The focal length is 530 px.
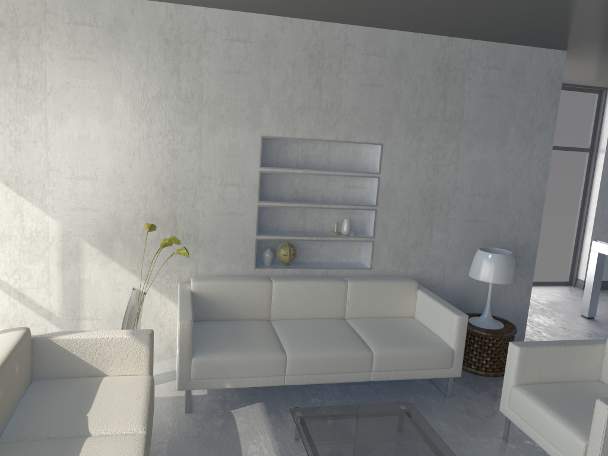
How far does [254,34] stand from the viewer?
365 cm

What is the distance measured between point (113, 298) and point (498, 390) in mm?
2826

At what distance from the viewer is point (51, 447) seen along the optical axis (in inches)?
84.7

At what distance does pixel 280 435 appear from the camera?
3.01 m

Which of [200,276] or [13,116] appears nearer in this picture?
[13,116]

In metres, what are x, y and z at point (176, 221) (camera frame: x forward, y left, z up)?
(3.76, 0.91, 0.04)

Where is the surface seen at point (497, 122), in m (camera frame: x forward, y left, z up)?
(4.19, -1.54, 0.84)

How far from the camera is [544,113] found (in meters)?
4.28

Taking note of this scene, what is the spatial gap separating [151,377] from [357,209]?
198cm

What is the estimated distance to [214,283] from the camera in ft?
12.0

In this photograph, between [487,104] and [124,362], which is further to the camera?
[487,104]

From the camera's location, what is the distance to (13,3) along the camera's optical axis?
129 inches

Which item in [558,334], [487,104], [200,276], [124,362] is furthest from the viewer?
[558,334]

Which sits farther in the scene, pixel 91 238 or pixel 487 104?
pixel 487 104

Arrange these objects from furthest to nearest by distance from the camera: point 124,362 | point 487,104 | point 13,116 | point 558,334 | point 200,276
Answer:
point 558,334
point 487,104
point 200,276
point 13,116
point 124,362

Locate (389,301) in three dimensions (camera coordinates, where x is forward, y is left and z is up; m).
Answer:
(4.00, -0.65, -0.56)

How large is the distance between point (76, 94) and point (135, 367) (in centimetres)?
184

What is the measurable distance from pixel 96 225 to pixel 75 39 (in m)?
1.23

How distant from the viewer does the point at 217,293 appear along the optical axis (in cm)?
368

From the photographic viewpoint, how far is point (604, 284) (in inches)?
266

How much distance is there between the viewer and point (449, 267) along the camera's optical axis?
171 inches

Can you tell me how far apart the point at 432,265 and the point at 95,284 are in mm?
2585

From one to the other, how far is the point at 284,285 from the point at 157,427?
49.9 inches
